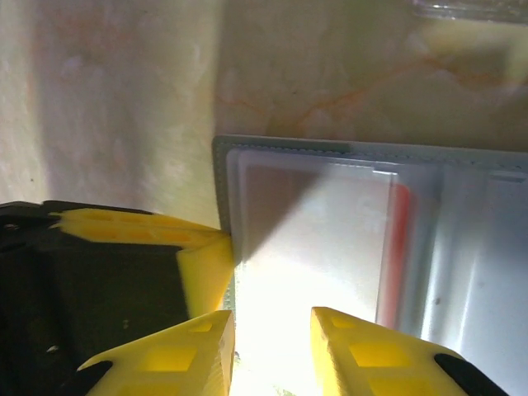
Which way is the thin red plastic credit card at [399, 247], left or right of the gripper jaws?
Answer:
Right.
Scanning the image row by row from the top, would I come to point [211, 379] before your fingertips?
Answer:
No.
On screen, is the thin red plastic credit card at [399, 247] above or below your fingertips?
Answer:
Above.
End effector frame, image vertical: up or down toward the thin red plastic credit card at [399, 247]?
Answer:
Up.
